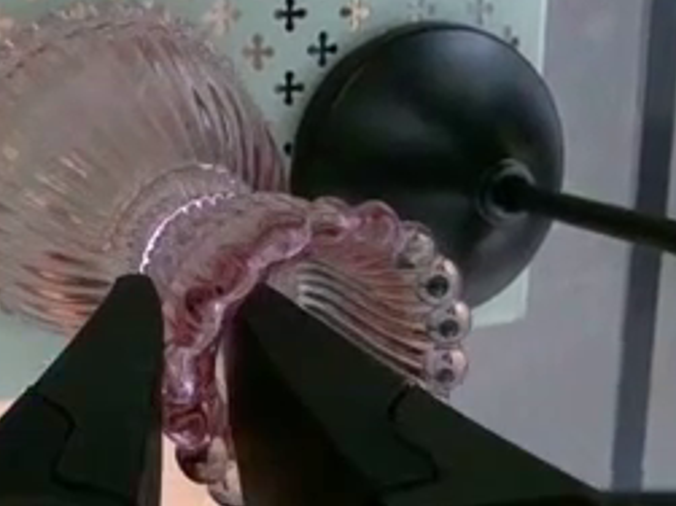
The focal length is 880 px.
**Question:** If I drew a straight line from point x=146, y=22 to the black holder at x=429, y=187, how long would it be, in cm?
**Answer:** Roughly 7.3cm.

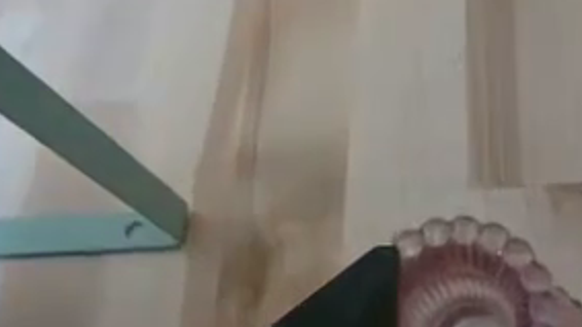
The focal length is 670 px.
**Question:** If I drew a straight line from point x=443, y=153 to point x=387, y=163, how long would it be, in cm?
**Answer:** Roughly 2.2cm.

